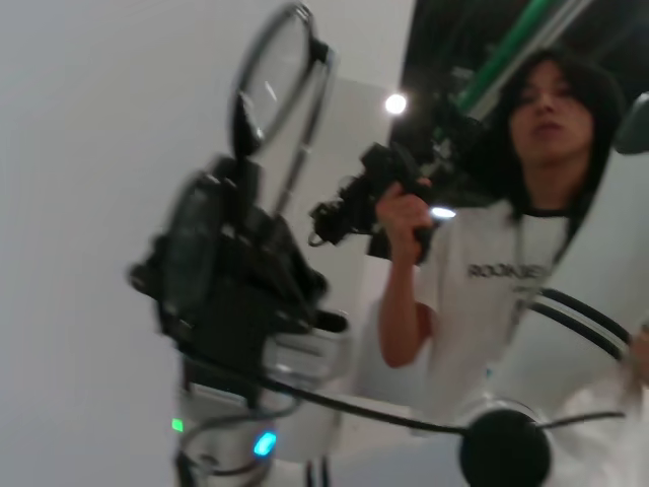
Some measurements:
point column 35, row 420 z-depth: 0.689 meters
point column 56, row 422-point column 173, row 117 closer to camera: Point column 56, row 422
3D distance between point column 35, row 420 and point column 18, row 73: 0.423 meters
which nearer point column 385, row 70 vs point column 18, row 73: Point column 18, row 73
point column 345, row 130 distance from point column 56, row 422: 1.348 meters
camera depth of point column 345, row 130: 1.868 meters
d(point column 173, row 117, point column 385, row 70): 1.259 meters
